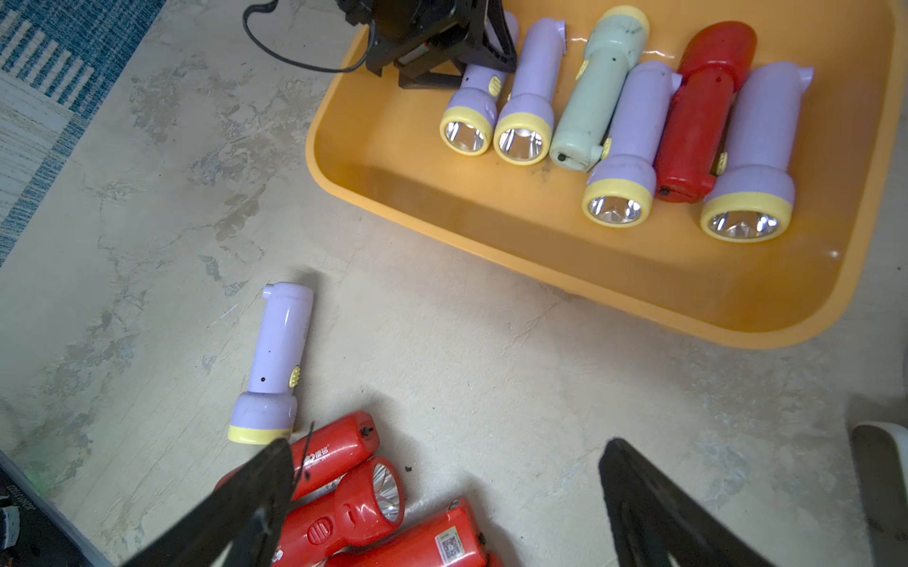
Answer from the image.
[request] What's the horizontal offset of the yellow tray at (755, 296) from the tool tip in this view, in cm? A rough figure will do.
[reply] Roughly 21 cm right for the yellow tray at (755, 296).
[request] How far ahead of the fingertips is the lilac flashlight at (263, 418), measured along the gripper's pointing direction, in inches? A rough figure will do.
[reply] Roughly 4 in ahead of the tips.
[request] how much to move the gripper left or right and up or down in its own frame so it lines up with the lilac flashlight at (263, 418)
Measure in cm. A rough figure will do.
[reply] Aligning the claw with the lilac flashlight at (263, 418) in the gripper's own frame takes 14 cm left and 11 cm down.
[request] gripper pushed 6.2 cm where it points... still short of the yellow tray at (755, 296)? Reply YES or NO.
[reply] YES
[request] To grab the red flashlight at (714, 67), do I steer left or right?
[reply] I'm going with right.
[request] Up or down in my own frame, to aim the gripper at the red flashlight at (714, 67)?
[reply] In gripper coordinates, pointing straight at the red flashlight at (714, 67) requires the gripper to move up.
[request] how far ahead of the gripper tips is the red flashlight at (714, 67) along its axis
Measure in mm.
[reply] About 216 mm, forward only.
